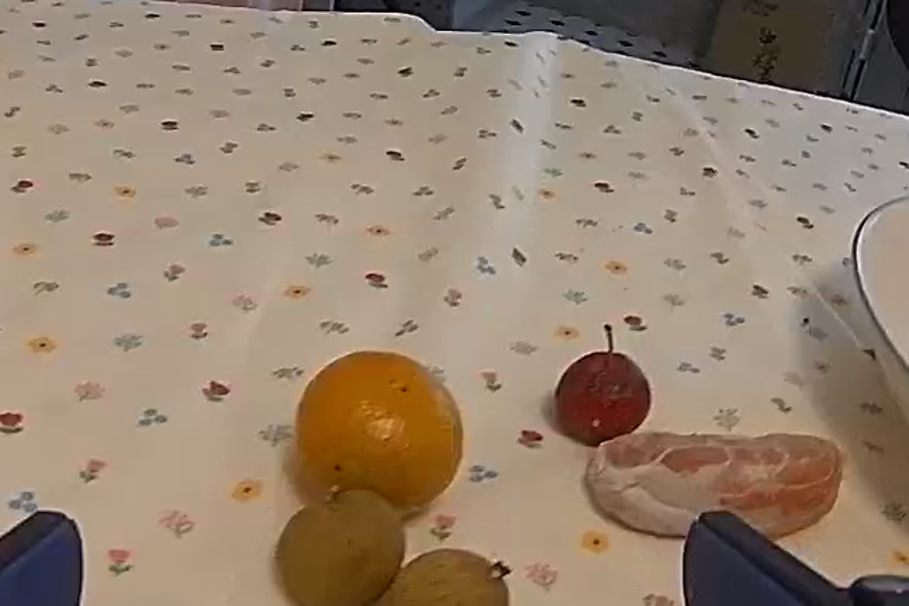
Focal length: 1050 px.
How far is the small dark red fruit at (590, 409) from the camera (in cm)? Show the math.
Actual span ≈ 2.7 cm
Edges: (566, 435), (636, 363)
Span in pixels = √((636 - 566)² + (435 - 363)²) = 100 px
Distance = focal length · actual span / span in pixels = 1050 · 2.7 / 100 = 28.4 cm
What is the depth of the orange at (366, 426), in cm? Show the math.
Actual span ≈ 3.9 cm
Edges: (295, 414), (460, 442)
Span in pixels = √((460 - 295)² + (442 - 414)²) = 167 px
Distance = focal length · actual span / span in pixels = 1050 · 3.9 / 167 = 24.5 cm
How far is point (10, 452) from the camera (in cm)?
24.8
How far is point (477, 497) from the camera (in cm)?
26.0
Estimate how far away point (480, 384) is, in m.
0.30
